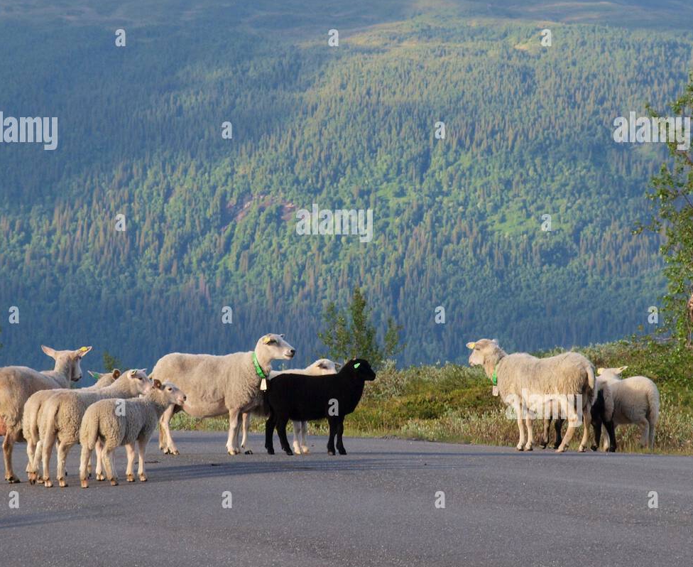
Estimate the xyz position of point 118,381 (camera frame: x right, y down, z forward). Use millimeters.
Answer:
(-3020, 1301, 18175)

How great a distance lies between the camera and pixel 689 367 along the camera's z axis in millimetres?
31520

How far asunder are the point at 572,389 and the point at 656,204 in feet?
33.0

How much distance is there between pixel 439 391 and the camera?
1620 inches

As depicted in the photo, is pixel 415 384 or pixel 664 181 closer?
pixel 664 181

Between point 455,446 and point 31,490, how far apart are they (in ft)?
32.6

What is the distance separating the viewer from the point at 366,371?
2121cm

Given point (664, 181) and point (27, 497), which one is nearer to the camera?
point (27, 497)

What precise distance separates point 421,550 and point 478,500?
3356mm

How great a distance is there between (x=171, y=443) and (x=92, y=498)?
230 inches

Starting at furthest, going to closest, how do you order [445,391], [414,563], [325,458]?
1. [445,391]
2. [325,458]
3. [414,563]

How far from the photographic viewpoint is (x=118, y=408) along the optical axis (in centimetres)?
1663

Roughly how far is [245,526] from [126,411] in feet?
11.7

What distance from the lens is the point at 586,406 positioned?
76.5 ft

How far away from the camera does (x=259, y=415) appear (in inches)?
877

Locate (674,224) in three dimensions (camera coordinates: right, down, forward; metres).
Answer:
(7.63, -1.36, 32.05)

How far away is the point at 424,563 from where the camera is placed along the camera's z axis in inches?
464

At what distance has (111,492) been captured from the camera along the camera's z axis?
643 inches

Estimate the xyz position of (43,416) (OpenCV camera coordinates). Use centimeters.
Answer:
(-366, 161, 1661)

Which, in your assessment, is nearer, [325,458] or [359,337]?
[325,458]

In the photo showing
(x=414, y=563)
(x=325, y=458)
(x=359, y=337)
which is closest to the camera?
(x=414, y=563)

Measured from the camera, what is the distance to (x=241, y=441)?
24044 millimetres

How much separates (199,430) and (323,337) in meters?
47.6
